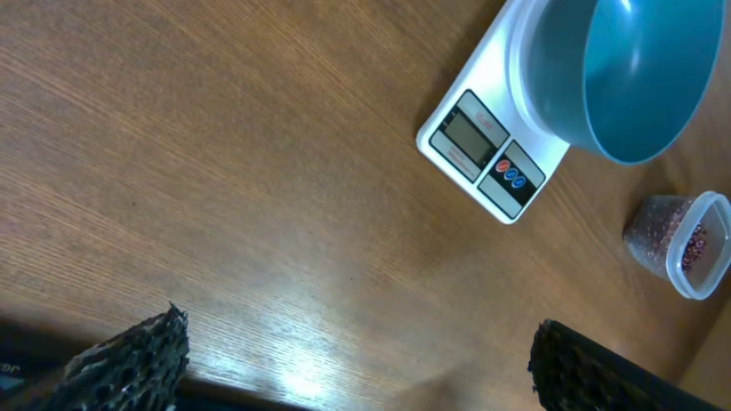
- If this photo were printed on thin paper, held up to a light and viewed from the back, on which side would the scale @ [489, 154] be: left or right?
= left
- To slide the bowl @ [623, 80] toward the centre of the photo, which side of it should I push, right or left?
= right
